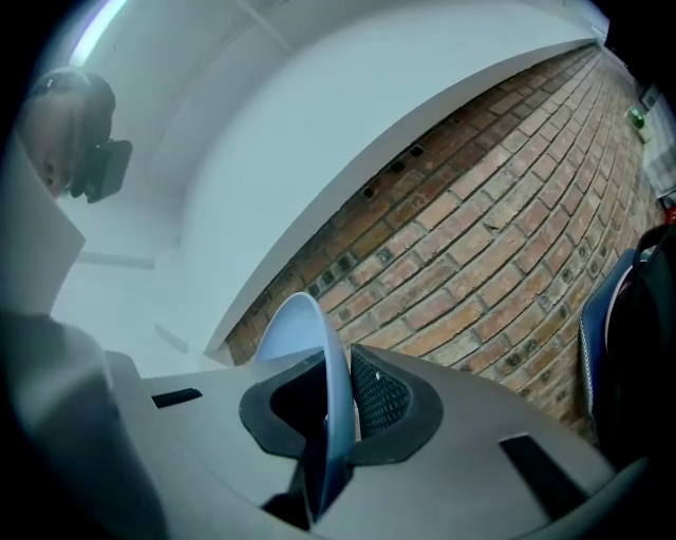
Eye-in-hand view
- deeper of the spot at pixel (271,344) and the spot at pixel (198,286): spot at pixel (198,286)
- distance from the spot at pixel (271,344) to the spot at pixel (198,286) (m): 0.668
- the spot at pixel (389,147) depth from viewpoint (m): 0.312
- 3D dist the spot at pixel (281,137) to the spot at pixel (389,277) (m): 0.529
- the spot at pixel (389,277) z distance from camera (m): 0.395
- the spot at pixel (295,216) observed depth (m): 0.354
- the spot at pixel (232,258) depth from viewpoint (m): 0.466
